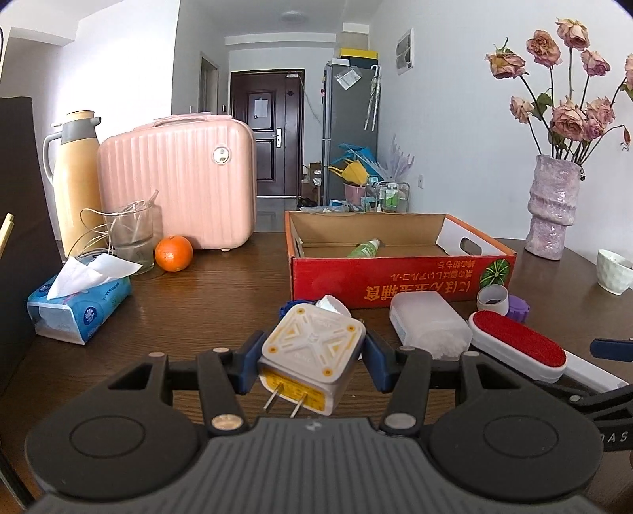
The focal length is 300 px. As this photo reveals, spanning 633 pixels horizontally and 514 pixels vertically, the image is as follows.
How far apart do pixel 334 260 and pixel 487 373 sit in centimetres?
25.3

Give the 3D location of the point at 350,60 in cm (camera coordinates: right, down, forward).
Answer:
(37.6, -215.6, 259.5)

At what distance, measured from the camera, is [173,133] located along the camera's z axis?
41.8cm

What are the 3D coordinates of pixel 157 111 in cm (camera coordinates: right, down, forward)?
(-144.7, -139.9, 217.4)

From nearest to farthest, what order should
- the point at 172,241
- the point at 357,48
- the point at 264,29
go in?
the point at 172,241 < the point at 357,48 < the point at 264,29

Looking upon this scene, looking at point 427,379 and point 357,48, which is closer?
point 427,379

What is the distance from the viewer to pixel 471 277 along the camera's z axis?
36.5 cm

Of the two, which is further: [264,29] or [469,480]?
[264,29]

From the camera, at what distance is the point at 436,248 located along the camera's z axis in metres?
0.573

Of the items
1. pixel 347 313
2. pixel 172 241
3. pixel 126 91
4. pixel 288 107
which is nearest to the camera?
pixel 347 313

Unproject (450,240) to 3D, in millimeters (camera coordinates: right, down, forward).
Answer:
(268, -46, 544)

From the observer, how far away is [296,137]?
441.4cm

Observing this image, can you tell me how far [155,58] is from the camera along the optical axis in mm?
1949

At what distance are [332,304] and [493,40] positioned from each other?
138.9 centimetres

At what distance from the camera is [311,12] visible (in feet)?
8.850

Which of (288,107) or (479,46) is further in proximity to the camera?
(288,107)

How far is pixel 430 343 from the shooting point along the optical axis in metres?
0.261

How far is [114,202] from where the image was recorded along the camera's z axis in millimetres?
448

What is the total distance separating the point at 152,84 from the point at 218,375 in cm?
298.3

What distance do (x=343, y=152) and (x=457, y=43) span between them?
1805mm

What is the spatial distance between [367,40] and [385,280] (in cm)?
383.6

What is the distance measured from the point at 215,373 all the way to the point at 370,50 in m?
3.844

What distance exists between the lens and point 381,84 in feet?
8.362
